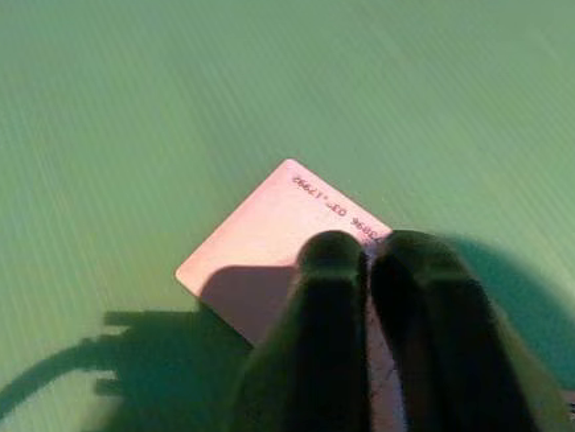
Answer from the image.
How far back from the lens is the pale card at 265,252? 13.8 cm
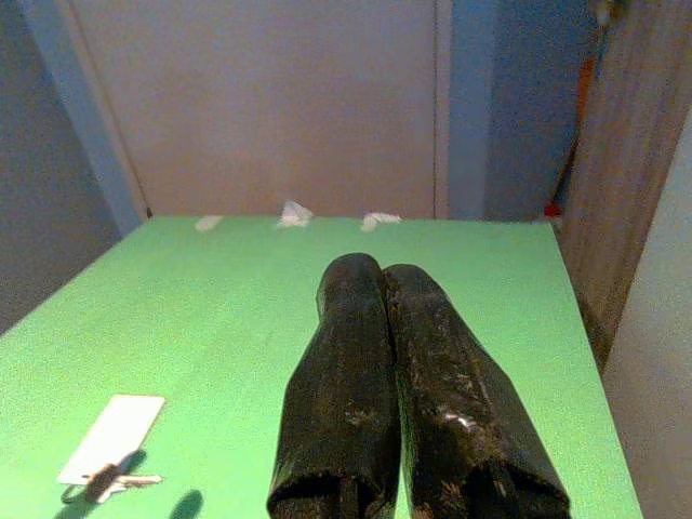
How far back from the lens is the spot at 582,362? 39.0 cm
